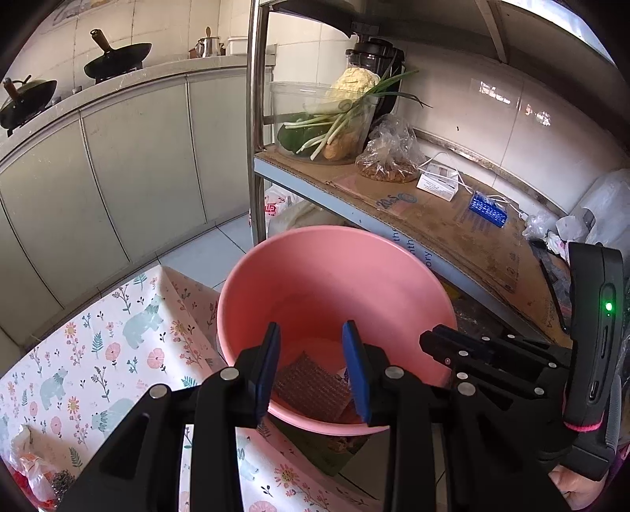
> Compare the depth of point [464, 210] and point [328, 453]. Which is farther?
Point [464, 210].
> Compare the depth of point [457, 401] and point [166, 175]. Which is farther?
Point [166, 175].
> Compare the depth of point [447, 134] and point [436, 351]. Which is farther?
Point [447, 134].
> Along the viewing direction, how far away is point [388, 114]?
42.3 cm.
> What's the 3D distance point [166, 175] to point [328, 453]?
95.6 cm.
